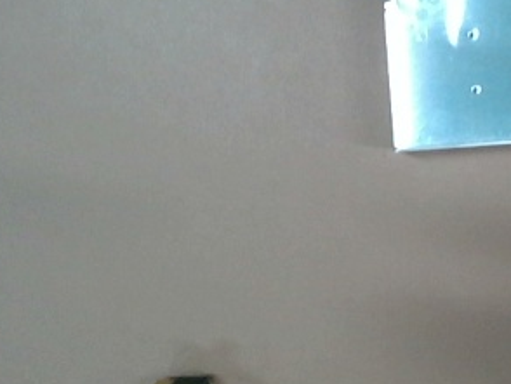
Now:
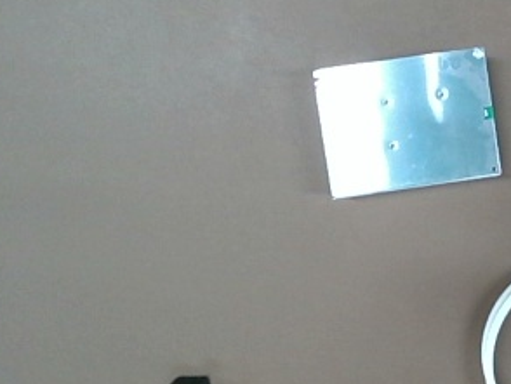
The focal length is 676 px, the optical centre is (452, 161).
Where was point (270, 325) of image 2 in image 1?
[303, 304]
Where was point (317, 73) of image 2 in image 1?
out of view
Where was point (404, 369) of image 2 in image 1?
[462, 369]
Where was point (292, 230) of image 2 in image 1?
[340, 189]
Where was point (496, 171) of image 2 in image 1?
out of view
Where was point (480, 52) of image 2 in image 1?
out of view
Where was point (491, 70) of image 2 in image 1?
out of view
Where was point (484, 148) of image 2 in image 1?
out of view
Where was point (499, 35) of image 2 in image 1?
out of view
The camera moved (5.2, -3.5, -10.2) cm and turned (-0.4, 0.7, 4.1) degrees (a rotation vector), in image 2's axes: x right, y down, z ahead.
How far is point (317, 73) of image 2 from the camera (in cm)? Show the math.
In image 1: out of view, so can't triangulate
Depth by eye ≈ 50.4 cm
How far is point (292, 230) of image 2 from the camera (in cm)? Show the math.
In image 1: (340, 189)
Lens distortion: small
With the camera's turn undone = (340, 189) rotated by (0.4, -0.7, -4.1) degrees = (334, 193)
Shift in x = 334 − 292 = 42 px
Pixels from centre = 334 − 452 = -118 px
Depth = (focal length × move right − pixels from centre × move ahead) ÷ shift = (676 × 5.2 − (-118) × (-10.2)) ÷ 42 = (3515.2 − 1203.6) ÷ 42 = 2311.6 ÷ 42 = 55.0 cm
